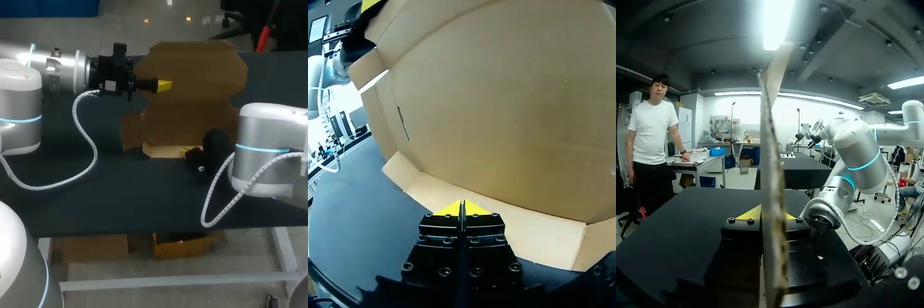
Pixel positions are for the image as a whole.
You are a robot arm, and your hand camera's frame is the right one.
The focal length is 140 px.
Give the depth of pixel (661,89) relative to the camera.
About 0.77m.
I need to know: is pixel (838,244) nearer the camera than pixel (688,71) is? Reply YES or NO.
YES.
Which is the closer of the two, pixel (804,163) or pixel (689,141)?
Pixel (804,163).
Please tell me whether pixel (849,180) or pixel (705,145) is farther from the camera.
Pixel (705,145).
